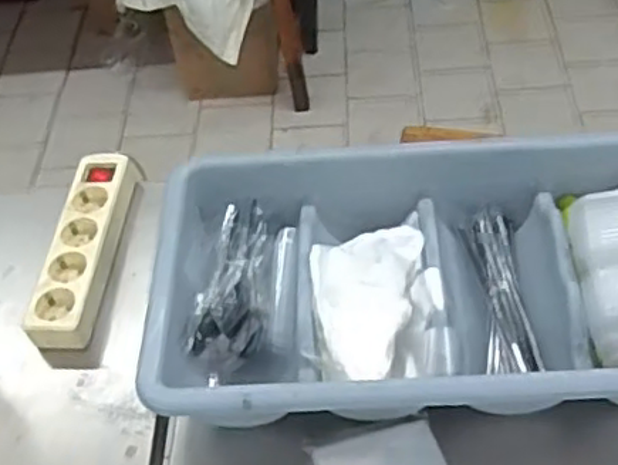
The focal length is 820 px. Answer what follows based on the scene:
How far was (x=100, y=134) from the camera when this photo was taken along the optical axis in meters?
2.27

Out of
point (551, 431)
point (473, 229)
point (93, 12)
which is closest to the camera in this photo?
point (551, 431)

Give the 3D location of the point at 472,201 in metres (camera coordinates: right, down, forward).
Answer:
(0.169, -0.032, 0.837)

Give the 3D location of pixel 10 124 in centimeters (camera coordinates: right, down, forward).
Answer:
(-83.1, -30.1, 233.5)

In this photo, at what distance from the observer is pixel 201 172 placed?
81.9 centimetres

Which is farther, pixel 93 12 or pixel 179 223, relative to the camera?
pixel 93 12

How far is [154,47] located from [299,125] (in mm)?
502

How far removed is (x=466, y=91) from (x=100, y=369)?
169.7 cm

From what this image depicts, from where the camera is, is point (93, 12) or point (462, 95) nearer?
point (462, 95)

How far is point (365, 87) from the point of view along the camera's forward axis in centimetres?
230.9

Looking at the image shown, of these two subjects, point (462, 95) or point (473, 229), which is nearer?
point (473, 229)

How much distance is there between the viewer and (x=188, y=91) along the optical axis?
222.9 centimetres

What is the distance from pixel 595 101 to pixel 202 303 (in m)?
1.80

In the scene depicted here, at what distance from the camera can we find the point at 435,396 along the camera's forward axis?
683 mm

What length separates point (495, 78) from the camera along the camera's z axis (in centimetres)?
229.8

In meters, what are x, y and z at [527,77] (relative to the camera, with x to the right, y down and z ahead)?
(0.620, -0.439, 2.285)

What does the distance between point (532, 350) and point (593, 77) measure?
1767 millimetres

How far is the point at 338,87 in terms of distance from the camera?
2311 millimetres

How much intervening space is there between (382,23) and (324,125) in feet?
1.45

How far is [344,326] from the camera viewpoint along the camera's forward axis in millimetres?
735

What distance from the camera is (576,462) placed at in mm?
746

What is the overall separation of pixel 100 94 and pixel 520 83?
47.12 inches

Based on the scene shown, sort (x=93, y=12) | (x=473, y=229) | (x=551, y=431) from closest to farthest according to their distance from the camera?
(x=551, y=431) → (x=473, y=229) → (x=93, y=12)
